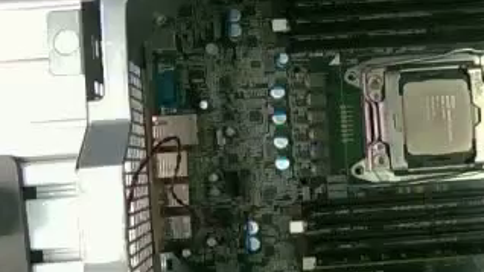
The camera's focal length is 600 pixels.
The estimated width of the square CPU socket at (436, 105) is 40 mm.
